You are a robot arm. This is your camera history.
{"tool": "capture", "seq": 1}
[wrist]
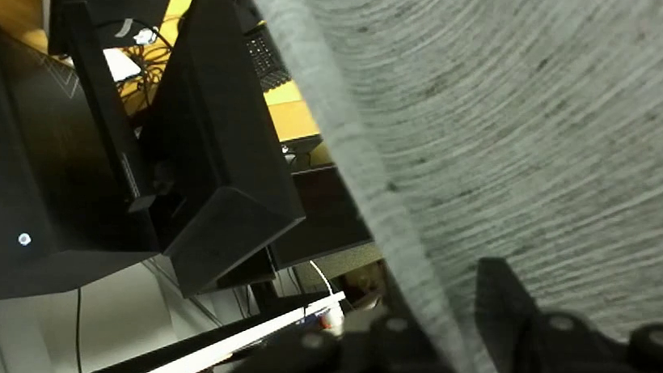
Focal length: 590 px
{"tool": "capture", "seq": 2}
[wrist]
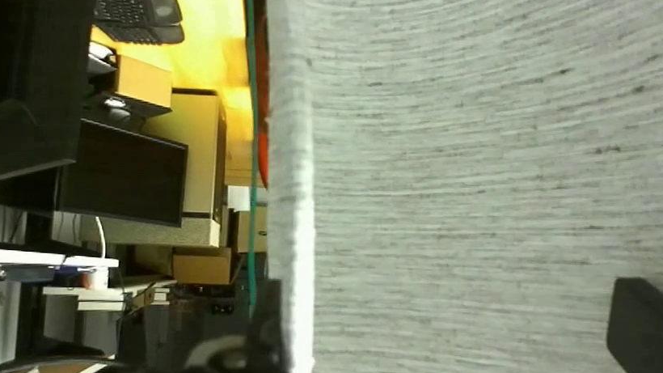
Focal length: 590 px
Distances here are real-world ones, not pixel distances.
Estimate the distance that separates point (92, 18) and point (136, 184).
It's about 1.32 m.
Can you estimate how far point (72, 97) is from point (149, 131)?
That's roughly 1.51 m.
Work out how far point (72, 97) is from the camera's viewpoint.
About 0.85 m.
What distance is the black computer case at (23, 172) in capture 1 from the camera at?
Close to 1.02 m.
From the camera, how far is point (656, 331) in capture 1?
0.12 m from the camera.
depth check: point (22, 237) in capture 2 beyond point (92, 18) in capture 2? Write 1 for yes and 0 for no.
1
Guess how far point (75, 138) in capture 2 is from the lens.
Around 0.84 m.
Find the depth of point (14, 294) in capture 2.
Close to 2.47 m.
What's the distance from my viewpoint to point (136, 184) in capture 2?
The depth is 2.12 m.
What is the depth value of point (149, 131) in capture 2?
That's 2.32 m.
